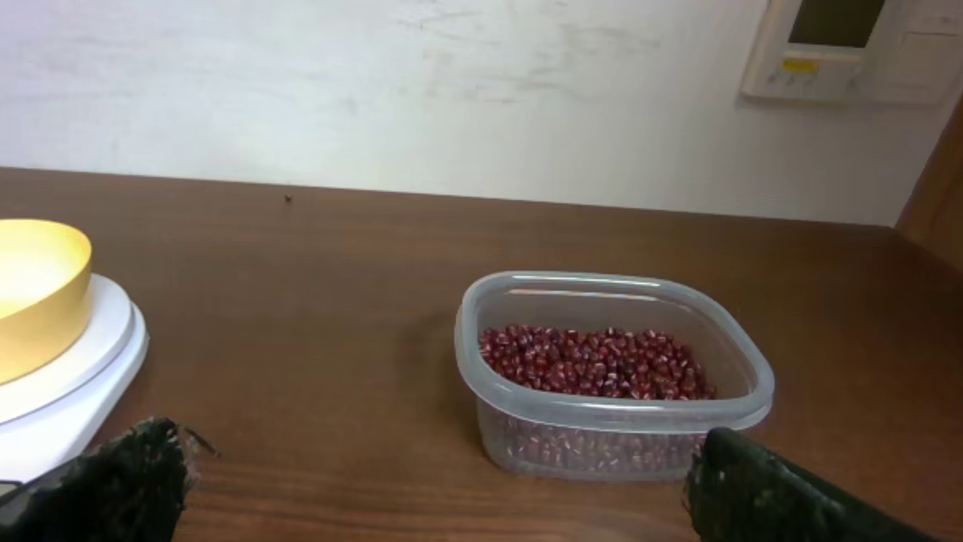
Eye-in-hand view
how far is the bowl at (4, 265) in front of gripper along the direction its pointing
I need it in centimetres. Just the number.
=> 22.4
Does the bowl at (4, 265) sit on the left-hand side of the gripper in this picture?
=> Yes
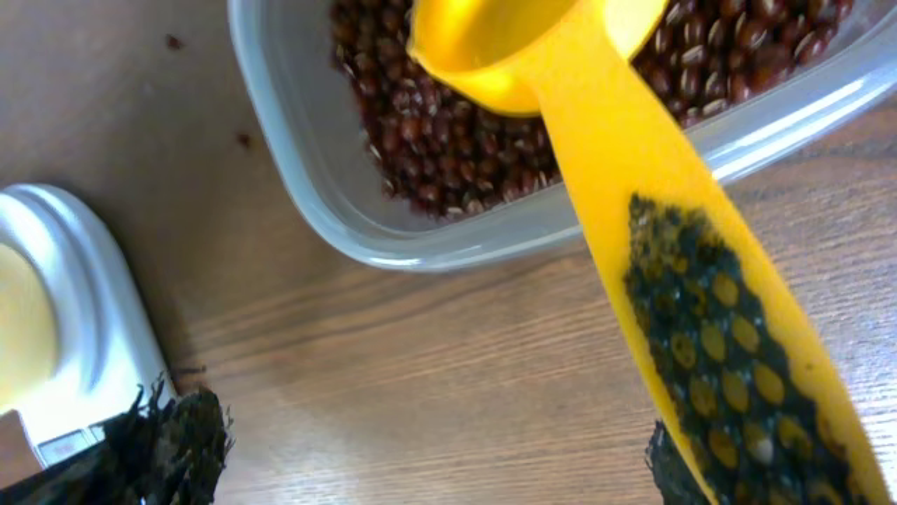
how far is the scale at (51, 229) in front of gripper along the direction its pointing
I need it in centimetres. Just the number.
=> 16.7
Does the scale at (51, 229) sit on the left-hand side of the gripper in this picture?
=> Yes
